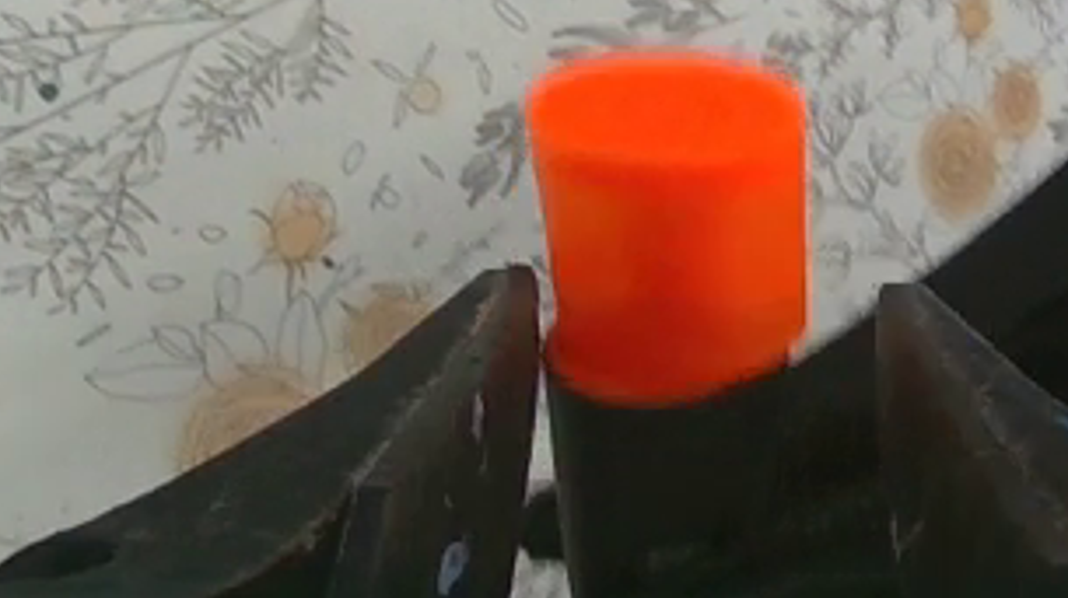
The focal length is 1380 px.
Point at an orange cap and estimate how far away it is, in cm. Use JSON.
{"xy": [667, 155], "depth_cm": 12.7}
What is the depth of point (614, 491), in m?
0.160
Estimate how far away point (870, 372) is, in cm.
18.0
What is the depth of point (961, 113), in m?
0.488
